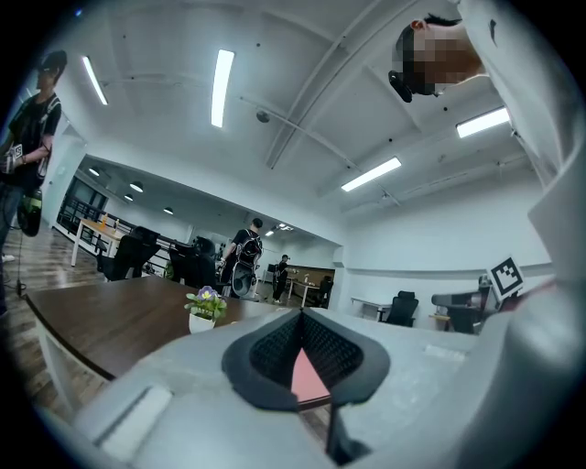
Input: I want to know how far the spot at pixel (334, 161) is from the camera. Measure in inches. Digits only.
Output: 104.8
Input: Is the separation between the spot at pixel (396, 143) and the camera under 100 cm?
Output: No.
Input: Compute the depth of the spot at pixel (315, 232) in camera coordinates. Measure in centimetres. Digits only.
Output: 354.8
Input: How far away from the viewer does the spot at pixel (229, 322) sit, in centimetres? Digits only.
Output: 49.1
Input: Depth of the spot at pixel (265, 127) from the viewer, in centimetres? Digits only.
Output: 225.5
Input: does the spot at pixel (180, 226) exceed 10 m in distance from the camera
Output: No.
